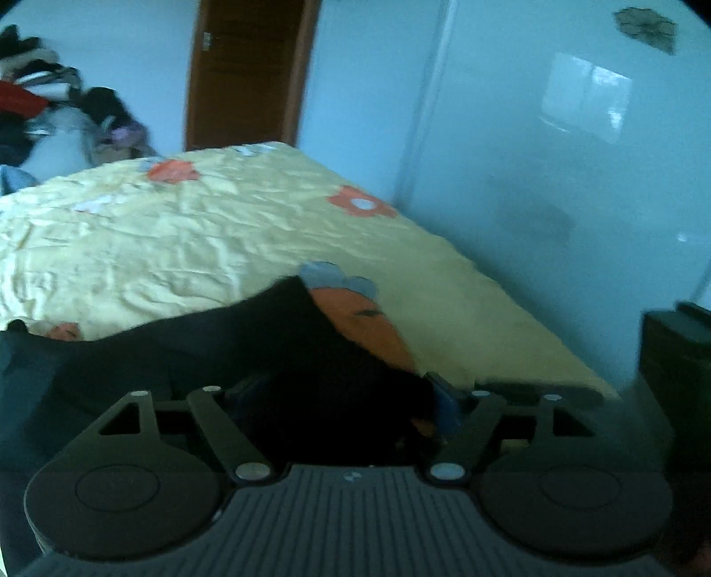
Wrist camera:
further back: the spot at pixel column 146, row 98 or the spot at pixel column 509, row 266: spot at pixel column 146, row 98
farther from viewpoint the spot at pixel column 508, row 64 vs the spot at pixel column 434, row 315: spot at pixel column 508, row 64
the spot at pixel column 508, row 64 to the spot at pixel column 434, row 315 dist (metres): 0.62
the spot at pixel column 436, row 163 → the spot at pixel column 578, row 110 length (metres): 0.40
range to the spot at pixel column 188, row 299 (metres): 0.26
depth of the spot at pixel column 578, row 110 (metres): 0.44
